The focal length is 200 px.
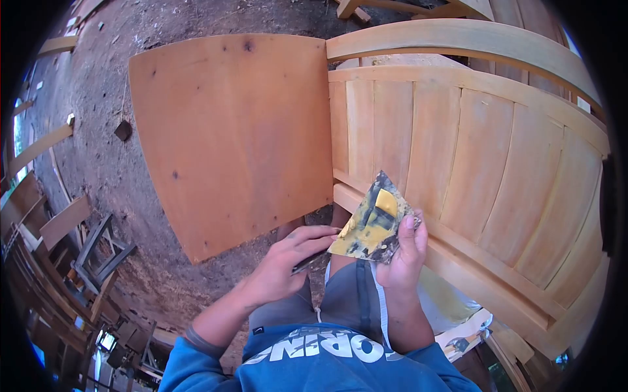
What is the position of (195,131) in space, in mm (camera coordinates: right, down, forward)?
(-194, -124, 290)

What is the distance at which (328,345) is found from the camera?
21.9 centimetres

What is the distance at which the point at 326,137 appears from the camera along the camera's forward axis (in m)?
0.437

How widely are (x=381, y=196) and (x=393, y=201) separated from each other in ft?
0.068

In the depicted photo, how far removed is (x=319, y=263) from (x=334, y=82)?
3.752 feet

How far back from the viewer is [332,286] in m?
0.515

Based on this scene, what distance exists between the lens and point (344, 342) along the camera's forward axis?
231mm

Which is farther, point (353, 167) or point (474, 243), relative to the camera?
point (353, 167)

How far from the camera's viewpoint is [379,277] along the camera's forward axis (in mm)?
261

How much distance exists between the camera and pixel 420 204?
0.290 metres

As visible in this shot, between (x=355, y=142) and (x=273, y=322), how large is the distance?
44.0 cm

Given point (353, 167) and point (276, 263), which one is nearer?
point (276, 263)

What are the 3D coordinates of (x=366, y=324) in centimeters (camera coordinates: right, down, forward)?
(14.0, 28.8, 40.6)

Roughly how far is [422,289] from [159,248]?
5.218ft

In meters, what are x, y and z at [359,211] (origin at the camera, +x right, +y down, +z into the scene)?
(0.057, 0.008, 0.220)

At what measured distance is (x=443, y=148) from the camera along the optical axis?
22.6 centimetres

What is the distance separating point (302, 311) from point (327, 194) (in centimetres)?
30.7

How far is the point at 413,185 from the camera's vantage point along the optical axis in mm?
294

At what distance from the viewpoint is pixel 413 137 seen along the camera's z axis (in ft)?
0.862

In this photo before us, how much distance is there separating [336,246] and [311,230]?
2.05 inches

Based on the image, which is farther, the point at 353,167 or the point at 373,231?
the point at 353,167
